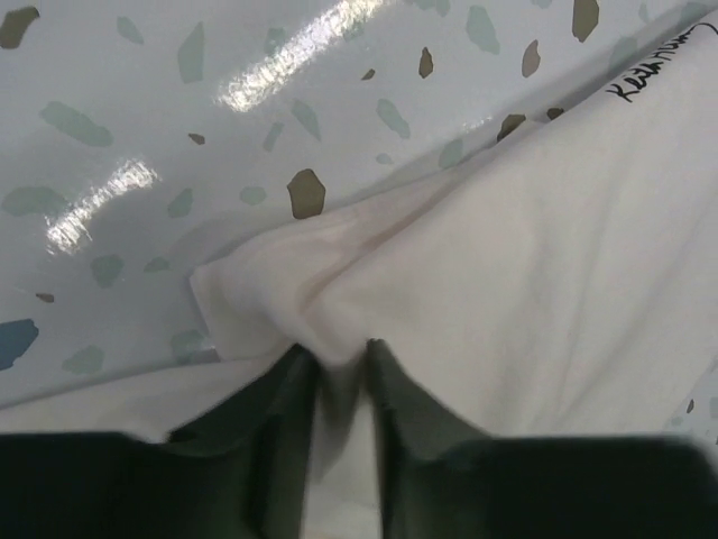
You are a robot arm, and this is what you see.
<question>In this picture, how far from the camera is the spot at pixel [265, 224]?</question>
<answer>roughly 6.3 inches</answer>
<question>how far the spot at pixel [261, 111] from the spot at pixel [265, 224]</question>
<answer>roughly 1.5 inches</answer>
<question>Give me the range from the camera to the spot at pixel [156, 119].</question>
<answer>roughly 5.5 inches</answer>
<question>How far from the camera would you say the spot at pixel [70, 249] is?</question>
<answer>roughly 5.6 inches</answer>
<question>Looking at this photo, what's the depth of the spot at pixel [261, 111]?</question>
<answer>roughly 5.9 inches</answer>
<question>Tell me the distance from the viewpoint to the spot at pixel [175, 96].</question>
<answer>roughly 5.5 inches</answer>
